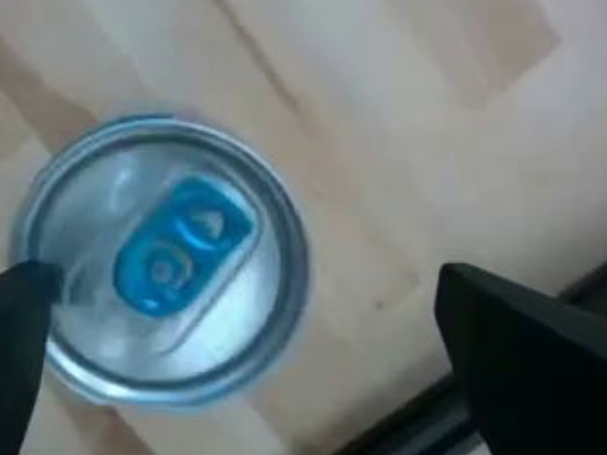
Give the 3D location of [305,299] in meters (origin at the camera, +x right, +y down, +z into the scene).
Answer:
(0.000, 0.029, 0.264)

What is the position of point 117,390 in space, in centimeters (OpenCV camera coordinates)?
(-7.6, 6.7, 25.8)

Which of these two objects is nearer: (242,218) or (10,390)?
(10,390)

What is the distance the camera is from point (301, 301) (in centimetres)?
26.4

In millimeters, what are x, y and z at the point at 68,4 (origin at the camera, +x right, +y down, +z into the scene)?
(-85, -81, 221)

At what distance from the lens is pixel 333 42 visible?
0.242m

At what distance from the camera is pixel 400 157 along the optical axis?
0.845ft

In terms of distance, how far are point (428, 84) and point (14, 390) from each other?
8.01 inches

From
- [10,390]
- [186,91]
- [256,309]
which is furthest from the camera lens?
[256,309]

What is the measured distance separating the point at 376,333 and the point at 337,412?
3.8 centimetres

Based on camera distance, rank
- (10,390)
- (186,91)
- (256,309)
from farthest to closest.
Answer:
(256,309) > (186,91) > (10,390)

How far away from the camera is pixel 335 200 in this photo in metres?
0.257

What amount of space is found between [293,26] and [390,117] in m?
0.051

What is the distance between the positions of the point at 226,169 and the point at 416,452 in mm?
135

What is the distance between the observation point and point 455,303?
10.7cm

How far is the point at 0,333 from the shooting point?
0.080 metres

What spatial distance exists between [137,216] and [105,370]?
0.216 ft

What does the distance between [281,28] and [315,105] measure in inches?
1.24

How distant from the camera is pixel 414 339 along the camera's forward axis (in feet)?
0.908

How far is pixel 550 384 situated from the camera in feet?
0.282

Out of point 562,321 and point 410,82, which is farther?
point 410,82

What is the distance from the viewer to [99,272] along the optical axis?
0.245 metres

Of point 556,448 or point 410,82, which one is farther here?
point 410,82
